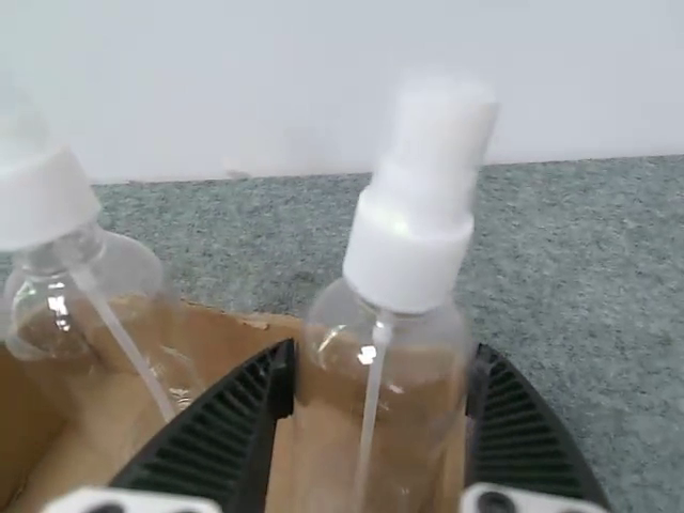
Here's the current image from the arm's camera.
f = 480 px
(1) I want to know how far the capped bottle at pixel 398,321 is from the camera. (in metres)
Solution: 0.109
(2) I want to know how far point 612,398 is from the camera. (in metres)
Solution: 0.202
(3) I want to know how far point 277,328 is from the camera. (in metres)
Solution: 0.172
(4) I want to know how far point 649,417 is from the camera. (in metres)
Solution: 0.195
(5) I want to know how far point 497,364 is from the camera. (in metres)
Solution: 0.113
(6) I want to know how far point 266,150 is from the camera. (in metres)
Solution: 0.330
